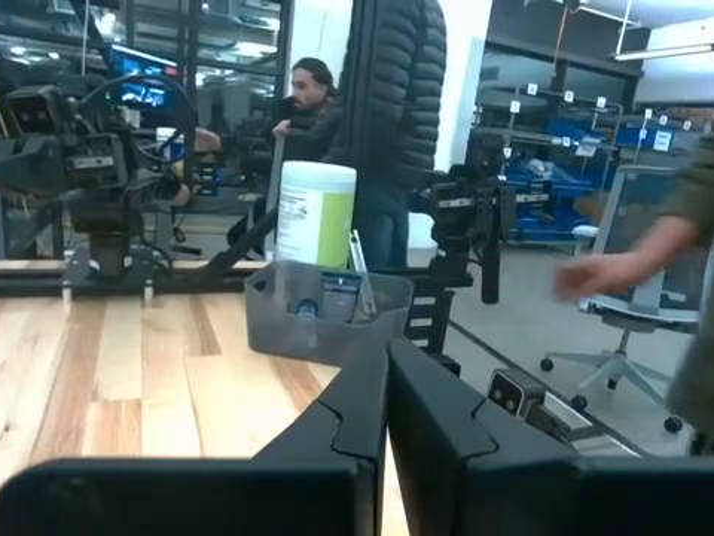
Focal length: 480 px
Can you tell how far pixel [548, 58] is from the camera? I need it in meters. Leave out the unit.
4.88

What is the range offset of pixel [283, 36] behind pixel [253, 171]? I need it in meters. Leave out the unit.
2.57

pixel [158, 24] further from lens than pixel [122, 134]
Yes.

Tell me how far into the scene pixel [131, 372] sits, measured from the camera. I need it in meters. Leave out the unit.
0.50

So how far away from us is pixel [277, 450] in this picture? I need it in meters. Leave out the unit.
0.06

